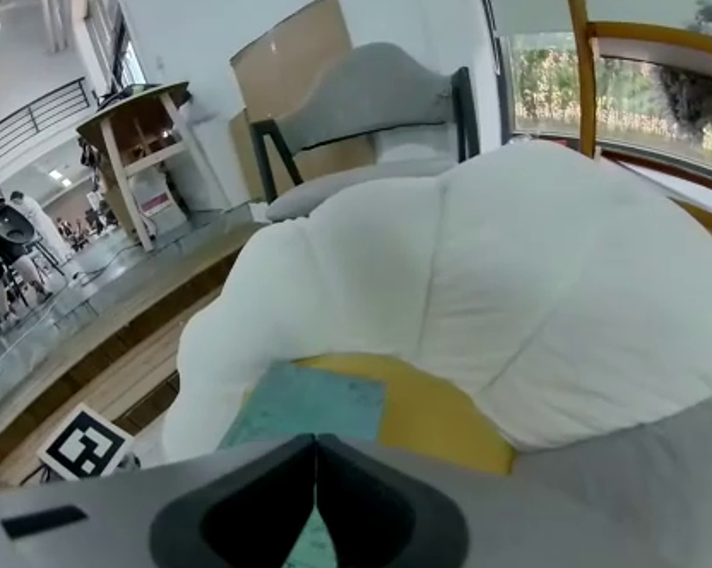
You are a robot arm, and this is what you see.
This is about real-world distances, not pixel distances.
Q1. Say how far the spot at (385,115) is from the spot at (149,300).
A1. 1.149 m

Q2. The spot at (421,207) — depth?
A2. 0.396 m

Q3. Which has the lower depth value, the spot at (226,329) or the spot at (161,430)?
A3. The spot at (226,329)

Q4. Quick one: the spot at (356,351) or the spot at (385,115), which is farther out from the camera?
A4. The spot at (385,115)

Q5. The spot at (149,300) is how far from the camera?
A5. 0.896 m

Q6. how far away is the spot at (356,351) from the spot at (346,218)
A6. 0.241 m

